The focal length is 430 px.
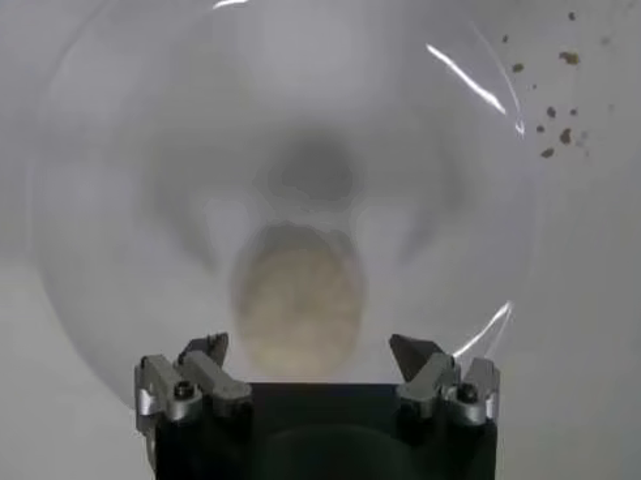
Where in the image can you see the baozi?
(298, 294)

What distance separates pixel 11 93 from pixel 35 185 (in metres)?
0.068

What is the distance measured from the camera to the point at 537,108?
1.033ft

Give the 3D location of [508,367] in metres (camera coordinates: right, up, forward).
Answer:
(0.133, -0.091, 0.313)

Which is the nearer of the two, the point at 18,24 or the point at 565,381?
the point at 18,24

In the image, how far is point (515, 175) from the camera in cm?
30.0

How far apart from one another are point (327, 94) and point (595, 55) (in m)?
0.200

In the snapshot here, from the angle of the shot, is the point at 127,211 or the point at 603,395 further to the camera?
the point at 603,395

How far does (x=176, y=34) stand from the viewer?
0.261m

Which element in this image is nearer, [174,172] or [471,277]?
[174,172]

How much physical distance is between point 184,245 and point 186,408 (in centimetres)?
14.9

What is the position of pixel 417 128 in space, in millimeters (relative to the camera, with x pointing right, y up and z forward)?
(65, 76, 296)

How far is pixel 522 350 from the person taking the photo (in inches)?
12.38

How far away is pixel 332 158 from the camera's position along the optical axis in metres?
0.288

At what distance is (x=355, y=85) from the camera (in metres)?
0.288

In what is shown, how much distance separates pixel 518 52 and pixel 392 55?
9.5cm

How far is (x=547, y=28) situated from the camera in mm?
314

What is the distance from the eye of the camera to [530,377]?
1.036 feet
